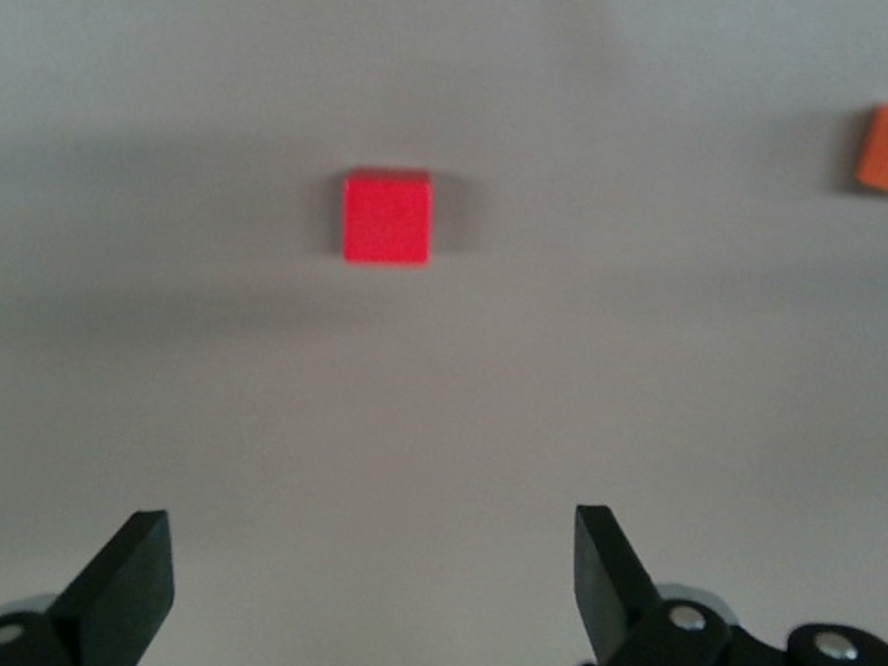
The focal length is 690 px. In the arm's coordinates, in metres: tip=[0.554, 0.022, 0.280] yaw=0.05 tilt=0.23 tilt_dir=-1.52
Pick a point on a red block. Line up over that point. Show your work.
Red block: at (386, 217)
Going straight down, the gripper lands at: (401, 243)
Error right in the image ≈ -0.008 m
Error up in the image ≈ 0.015 m
Image right, in the arm's axes = (cos(yaw), sin(yaw)) = (cos(0.05), sin(0.05)) = (0.999, 0.050)
Image up, in the arm's axes = (-sin(yaw), cos(yaw)) = (-0.050, 0.999)
Move = error right × image right + error up × image up = -0.008 × (0.999, 0.050) + 0.015 × (-0.050, 0.999) = (-0.009, 0.015) m
Target = tip + move = (0.554, 0.022) + (-0.009, 0.015) = (0.545, 0.037) m
Distance to move = √((-0.009)² + 0.015²) = 0.017 m
Lined up to begin with (within 0.02 m)? 0.017 < 0.02, so yes
